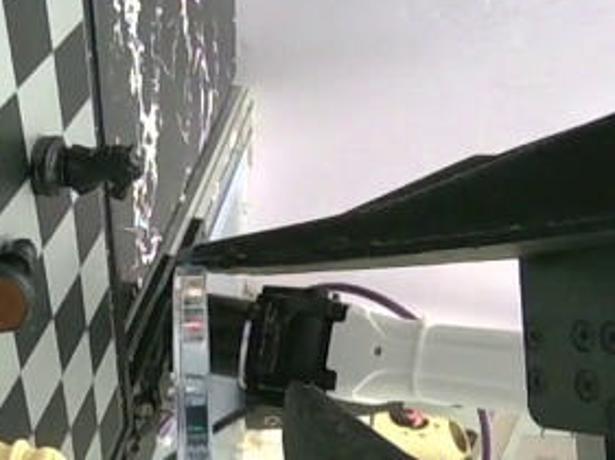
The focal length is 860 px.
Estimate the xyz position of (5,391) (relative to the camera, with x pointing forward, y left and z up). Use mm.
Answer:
(318, 117, -63)

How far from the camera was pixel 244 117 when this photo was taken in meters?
0.824

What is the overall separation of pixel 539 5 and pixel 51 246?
1.733 ft

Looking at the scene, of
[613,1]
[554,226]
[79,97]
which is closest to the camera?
[554,226]

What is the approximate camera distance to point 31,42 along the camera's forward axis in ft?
1.013

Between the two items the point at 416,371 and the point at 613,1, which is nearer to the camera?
the point at 416,371

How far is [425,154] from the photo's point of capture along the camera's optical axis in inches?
33.85

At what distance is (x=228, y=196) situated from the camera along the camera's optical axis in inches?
32.05

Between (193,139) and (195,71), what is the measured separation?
0.052 meters

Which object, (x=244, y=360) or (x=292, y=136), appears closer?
(x=244, y=360)

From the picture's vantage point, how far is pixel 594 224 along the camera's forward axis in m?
0.139

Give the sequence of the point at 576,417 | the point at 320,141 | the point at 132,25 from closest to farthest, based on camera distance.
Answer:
the point at 576,417 < the point at 132,25 < the point at 320,141

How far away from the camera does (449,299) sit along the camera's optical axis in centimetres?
89.0

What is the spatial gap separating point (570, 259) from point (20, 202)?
0.673ft

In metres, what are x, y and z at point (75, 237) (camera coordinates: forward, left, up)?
(0.378, 0.104, -0.003)

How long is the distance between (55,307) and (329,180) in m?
0.556

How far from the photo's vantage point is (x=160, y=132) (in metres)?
0.574

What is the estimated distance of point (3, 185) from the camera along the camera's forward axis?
0.973 feet

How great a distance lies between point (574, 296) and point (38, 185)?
21.0cm

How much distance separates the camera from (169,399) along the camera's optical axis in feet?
2.095

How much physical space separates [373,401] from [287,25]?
1.202ft

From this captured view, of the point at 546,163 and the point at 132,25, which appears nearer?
the point at 546,163

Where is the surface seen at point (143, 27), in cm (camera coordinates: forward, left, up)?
(50.8, 9.7, 12.0)
